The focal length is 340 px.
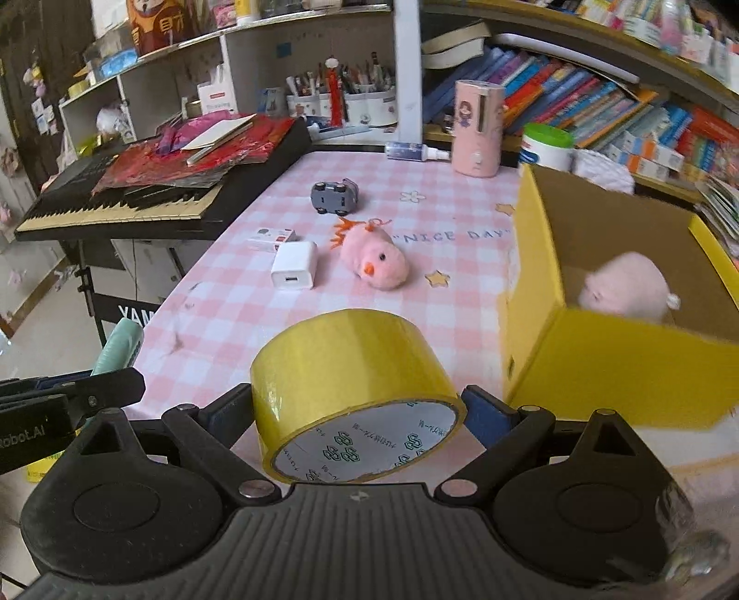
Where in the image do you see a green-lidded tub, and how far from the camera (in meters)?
(545, 146), 0.450 meters

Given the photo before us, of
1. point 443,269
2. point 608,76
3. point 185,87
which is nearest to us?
point 443,269

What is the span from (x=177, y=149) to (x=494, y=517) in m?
0.753

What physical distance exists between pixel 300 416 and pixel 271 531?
0.049 metres

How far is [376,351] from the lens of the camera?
0.103 metres

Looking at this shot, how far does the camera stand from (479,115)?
45.5cm

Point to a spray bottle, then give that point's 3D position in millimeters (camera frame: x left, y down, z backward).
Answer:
(415, 151), at (-107, -279, -572)

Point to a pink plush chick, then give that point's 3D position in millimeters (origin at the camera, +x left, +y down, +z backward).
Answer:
(376, 263), at (-19, -41, -324)

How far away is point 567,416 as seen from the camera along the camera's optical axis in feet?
0.734

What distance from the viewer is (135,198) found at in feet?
1.647

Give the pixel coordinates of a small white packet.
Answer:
(272, 238)

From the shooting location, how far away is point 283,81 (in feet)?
2.615

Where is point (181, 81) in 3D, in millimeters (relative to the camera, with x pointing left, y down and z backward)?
(576, -744, -849)

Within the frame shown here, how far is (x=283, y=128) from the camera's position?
23.31 inches

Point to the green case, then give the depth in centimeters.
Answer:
[118,346], 14.7 centimeters

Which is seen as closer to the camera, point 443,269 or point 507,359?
point 507,359

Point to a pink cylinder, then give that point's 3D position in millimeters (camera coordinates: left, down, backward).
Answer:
(478, 129), at (-194, -281, -473)

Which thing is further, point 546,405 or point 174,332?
point 174,332

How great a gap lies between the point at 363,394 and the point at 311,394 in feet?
0.049

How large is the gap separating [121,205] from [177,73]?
63.8 cm

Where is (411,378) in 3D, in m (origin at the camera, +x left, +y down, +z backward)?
(-0.016, 0.021, -0.099)

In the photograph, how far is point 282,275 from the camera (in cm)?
34.5

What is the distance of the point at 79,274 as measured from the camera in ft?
3.015
